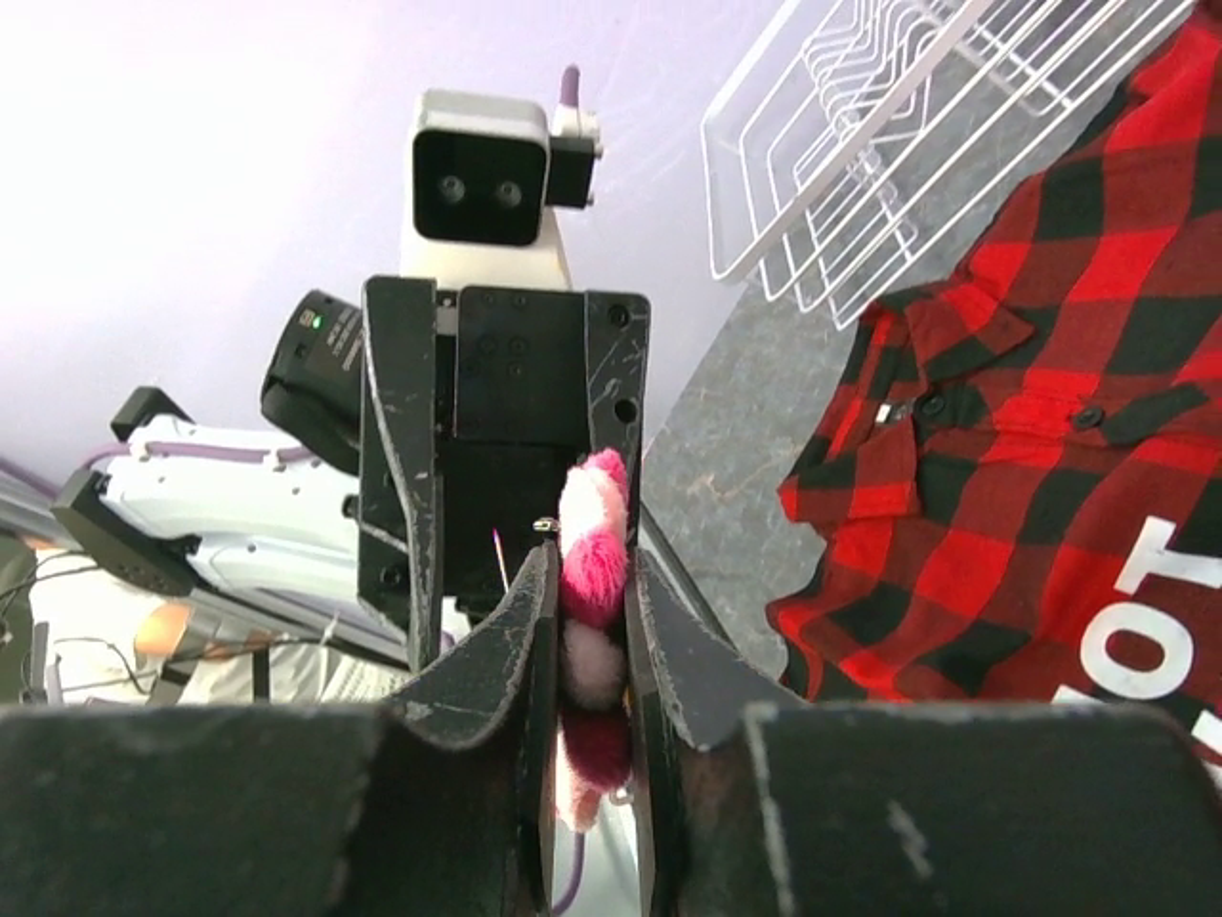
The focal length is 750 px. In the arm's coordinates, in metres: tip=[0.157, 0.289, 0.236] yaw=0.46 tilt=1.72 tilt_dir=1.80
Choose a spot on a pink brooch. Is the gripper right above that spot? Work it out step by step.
Pink brooch: pixel (596, 554)
Where the gripper would land: (1212, 875)
Offset right in the picture ≈ 0.014 m (as if seen from straight overhead; perspective puts the point's pixel left of the landing spot)
Offset up in the picture ≈ -0.017 m (as if seen from straight overhead; perspective puts the point's pixel above the landing spot)
Picture right, in the arm's axes = (cos(yaw), sin(yaw)) = (cos(0.46), sin(0.46)) = (0.896, 0.444)
Picture up, in the arm's axes = (-sin(yaw), cos(yaw)) = (-0.444, 0.896)
Move = offset right × picture right + offset up × picture up = 0.014 × (0.896, 0.444) + (-0.017) × (-0.444, 0.896) = (0.020, -0.009) m
Goal = tip + move = (0.157, 0.289) + (0.020, -0.009) = (0.177, 0.280) m
Distance to move = √(0.020² + (-0.009)²) = 0.022 m
Lined up (within 0.02 m)? 0.022 ≥ 0.02, so no
